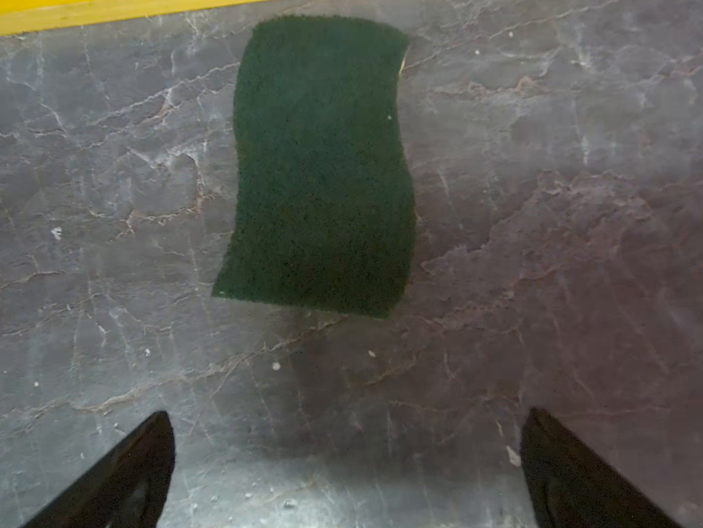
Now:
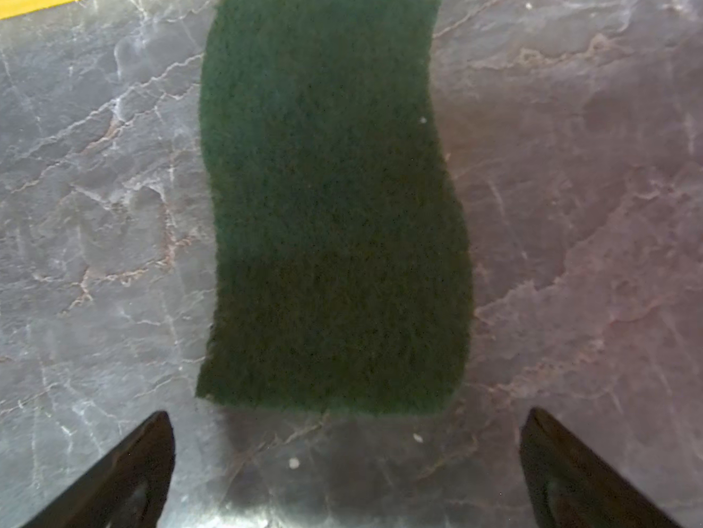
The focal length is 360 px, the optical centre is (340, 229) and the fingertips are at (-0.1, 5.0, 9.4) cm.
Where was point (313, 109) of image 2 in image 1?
[314, 103]
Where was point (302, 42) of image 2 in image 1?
[311, 59]
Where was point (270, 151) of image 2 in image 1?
[282, 128]
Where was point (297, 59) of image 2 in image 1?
[306, 69]
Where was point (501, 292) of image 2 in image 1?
[441, 251]
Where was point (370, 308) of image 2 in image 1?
[341, 238]
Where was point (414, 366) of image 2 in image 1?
[369, 281]
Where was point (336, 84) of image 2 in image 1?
[331, 88]
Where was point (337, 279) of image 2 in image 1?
[320, 217]
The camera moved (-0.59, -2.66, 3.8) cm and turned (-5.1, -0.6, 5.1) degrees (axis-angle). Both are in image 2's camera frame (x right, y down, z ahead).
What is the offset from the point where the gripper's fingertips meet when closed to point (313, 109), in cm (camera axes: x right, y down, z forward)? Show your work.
Same point in image 1: (314, 103)
Lens distortion: small, but non-square pixels can throw off triangulation
Depth by eye ≈ 9.8 cm
Right of the camera ≈ -0.7 cm
Down from the camera ≈ -3.1 cm
From the fingertips = (right, down, depth) - fingertips = (-0.7, -3.1, 9.8) - (-0.1, 5.0, 9.4) = (-0.6, -8.1, 0.4) cm
If I closed now, would that point be between the fingertips? no
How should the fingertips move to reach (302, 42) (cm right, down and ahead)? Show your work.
Same point in image 1: (311, 59)
Lens distortion: small, but non-square pixels can throw off triangulation
Depth by eye ≈ 10.0 cm
Right of the camera ≈ -1.1 cm
Down from the camera ≈ -4.9 cm
From the fingertips = (right, down, depth) - fingertips = (-1.1, -4.9, 10.0) - (-0.1, 5.0, 9.4) = (-1.0, -9.9, 0.6) cm
If I closed now, would that point be between the fingertips? no
